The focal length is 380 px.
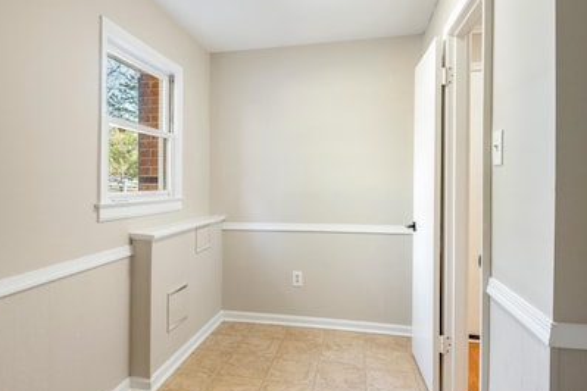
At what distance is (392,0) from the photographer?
97.9 inches

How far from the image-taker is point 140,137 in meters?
2.54

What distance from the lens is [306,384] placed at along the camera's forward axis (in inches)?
97.6

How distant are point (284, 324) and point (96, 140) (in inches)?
90.0

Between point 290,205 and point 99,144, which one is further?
point 290,205

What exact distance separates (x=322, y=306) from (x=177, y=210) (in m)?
1.50

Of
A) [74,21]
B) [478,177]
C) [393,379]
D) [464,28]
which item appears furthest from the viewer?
[478,177]

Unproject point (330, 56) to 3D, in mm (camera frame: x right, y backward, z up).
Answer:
(309, -3246, 1228)

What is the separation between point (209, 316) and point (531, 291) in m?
2.59

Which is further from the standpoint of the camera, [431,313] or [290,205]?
[290,205]

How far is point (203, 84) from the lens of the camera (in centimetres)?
328

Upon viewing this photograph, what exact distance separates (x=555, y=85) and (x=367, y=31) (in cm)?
225

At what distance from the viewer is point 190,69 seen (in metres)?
3.00

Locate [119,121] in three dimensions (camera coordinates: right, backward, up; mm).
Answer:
(-1066, -2190, 459)

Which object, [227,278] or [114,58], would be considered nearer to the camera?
[114,58]

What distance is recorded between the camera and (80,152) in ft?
5.88

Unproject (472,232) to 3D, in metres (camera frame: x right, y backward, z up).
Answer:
(1.39, -3.15, -0.27)

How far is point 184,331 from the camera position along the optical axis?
9.08ft

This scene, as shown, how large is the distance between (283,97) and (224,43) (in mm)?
702

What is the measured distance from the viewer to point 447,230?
7.54ft

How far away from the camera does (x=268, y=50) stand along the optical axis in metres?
3.32

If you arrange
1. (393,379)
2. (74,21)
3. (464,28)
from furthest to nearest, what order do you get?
(393,379)
(464,28)
(74,21)

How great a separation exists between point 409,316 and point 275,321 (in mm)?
1120
